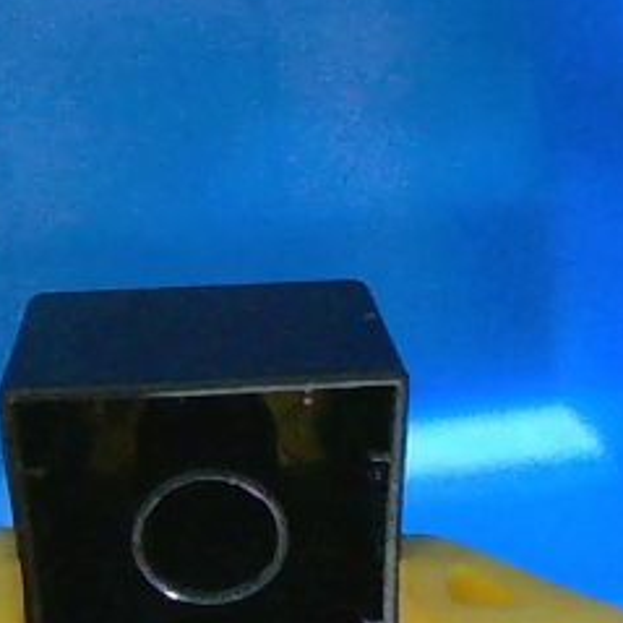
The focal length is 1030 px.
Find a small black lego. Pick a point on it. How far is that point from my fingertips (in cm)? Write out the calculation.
Where the fingertips would meet: pixel (215, 599), depth ≈ 9.3 cm
Small black lego: pixel (204, 535), depth ≈ 7.9 cm
Ahead = object depth - fingertip depth = 7.9 - 9.3 = -1.4 cm
Right of the fingertips ≈ -0.1 cm
Down from the fingertips ≈ -1.0 cm
Total distance = √(ahead² + right² + down²) = √((-1.4)² + (-0.1)² + (-1.0)²) = 1.7 cm
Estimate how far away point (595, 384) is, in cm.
15.1
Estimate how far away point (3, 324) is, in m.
0.161
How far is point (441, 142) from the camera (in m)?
0.159
